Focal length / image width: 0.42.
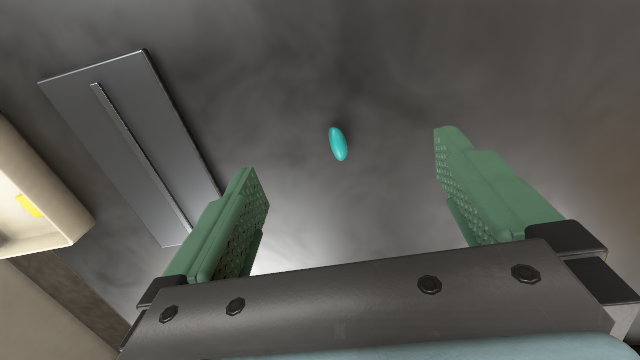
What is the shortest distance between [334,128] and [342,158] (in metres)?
0.02

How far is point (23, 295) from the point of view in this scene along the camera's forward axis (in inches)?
61.49

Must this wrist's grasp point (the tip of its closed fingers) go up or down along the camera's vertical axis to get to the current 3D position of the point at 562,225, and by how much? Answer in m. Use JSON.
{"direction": "down", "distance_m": 0.016}

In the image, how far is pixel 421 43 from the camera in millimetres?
158

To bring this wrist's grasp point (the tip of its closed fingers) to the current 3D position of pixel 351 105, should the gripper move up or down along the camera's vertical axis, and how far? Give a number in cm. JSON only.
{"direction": "up", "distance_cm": 4.3}

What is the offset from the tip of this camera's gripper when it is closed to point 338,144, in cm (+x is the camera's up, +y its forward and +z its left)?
(1.8, 2.9, 0.1)

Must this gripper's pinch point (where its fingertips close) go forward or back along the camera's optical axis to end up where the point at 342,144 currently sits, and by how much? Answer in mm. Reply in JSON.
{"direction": "forward", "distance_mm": 30}

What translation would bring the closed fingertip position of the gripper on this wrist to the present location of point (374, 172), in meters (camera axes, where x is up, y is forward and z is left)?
(0.000, 0.052, -0.027)

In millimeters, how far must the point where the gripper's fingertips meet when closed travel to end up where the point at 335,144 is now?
35

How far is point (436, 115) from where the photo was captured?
0.589 feet

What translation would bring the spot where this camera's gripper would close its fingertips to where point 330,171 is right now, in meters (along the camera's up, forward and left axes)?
(0.001, 0.053, 0.005)

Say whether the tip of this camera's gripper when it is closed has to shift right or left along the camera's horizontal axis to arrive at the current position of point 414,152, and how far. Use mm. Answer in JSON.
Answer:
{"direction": "right", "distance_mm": 53}

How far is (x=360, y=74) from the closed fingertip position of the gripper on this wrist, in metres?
0.06

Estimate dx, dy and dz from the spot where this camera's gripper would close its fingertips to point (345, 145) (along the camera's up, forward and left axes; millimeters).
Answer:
(18, 32, -4)

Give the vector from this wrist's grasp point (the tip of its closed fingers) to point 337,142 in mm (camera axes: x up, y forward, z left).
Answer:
(19, 29, 1)

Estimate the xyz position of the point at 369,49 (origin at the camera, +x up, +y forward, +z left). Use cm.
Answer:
(7.5, 16.1, -2.8)

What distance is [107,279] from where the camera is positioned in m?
0.29

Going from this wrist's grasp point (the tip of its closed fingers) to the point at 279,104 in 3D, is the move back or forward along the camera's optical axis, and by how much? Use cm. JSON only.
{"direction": "forward", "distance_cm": 2.9}
